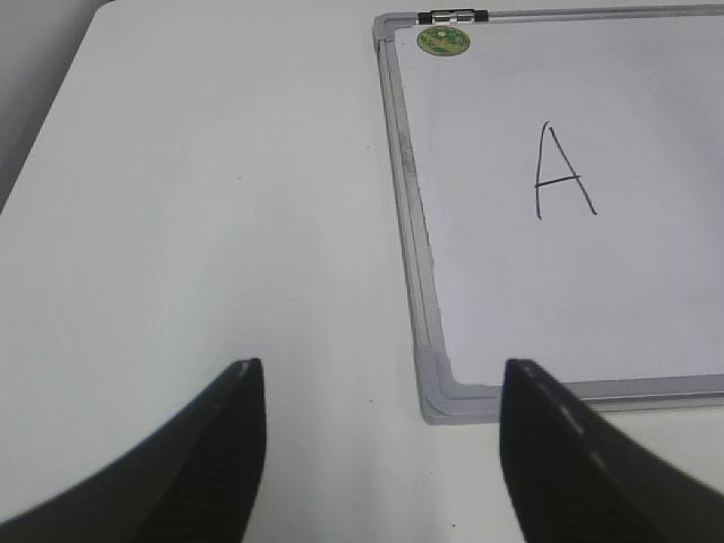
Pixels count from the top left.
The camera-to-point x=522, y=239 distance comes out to 38.1 cm.
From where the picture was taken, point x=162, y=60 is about 49.7 cm away.
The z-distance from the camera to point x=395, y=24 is 52.7 cm.
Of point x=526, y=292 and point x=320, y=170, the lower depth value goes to point x=526, y=292.
